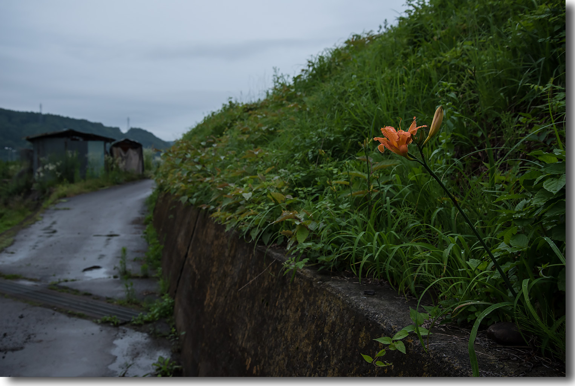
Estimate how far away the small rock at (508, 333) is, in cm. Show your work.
Edges: (487, 334), (521, 334)
Physical span ≈ 10.2 cm
Span in the image = 521 - 487 = 34 px
Focal length ≈ 350 px
Distance from the camera = focal length · physical span / span in the image = 350 · 10.2 / 34 = 105.0 cm
